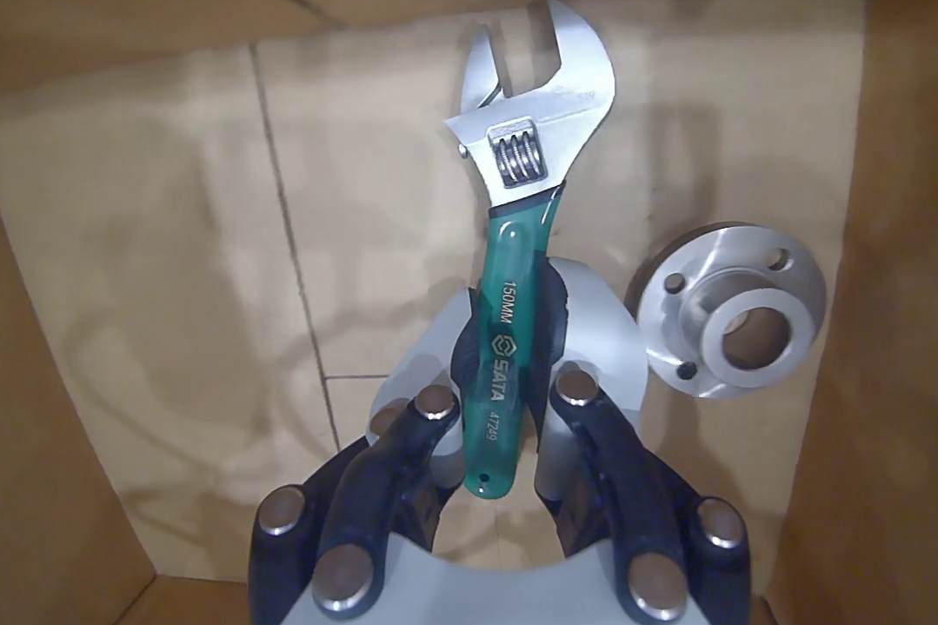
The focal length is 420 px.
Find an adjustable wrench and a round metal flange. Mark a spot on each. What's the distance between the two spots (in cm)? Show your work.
Adjustable wrench: at (527, 129), depth ≈ 10.9 cm
Round metal flange: at (708, 285), depth ≈ 11.5 cm
Difference across the image ≈ 6.6 cm
Depth difference = 11.5 - 10.9 = 0.6 cm
Straight-line distance = √(difference across the image² + depth difference²) = √(6.6² + 0.6²) = 6.6 cm
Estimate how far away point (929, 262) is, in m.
0.088
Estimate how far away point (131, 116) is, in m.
0.127
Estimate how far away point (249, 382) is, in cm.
15.7
